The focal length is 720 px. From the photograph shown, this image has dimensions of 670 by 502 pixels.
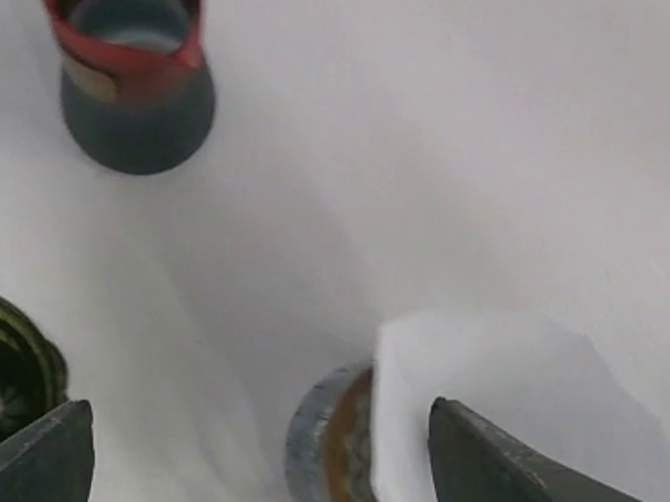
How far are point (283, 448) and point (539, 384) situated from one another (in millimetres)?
187

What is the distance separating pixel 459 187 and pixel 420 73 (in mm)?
76

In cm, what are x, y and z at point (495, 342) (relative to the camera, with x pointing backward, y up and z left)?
(-24.1, -3.1, -5.3)

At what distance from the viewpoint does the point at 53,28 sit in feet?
1.015

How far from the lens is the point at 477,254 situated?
44.6 cm

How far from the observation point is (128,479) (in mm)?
372

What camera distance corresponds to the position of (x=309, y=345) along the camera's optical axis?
16.17 inches

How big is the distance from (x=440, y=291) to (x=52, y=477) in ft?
1.118

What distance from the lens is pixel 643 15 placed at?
0.512 m

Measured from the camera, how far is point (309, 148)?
1.444 ft

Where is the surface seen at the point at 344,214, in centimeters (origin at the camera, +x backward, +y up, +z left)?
(-43.5, 2.1, -0.5)

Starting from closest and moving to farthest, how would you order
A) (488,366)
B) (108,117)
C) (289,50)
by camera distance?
(488,366) < (108,117) < (289,50)

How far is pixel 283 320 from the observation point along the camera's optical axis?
411 millimetres

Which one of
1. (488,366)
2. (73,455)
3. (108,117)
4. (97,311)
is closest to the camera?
(73,455)

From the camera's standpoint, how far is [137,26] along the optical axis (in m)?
0.347

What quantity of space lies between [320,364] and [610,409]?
198 mm

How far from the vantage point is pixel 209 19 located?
447mm

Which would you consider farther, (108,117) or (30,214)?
(30,214)

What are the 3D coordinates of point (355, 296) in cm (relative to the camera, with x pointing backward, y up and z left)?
(-42.4, -2.8, -1.1)

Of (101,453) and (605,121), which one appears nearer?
(101,453)

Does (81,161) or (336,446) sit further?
(81,161)

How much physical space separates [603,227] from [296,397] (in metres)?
0.223

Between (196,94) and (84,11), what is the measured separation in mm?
67
